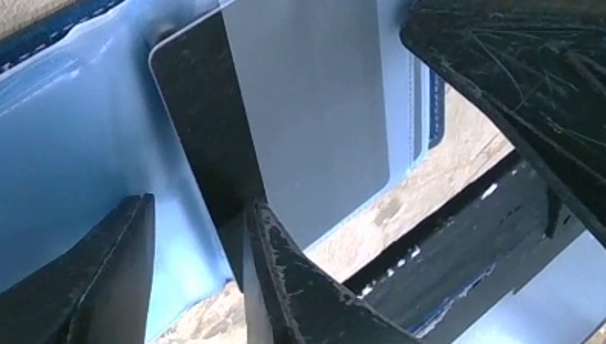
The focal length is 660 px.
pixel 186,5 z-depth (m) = 0.124
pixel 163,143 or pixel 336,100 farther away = pixel 336,100
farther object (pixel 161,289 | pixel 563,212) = pixel 563,212
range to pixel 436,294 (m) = 0.311
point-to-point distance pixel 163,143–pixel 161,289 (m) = 0.047
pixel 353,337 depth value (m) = 0.080
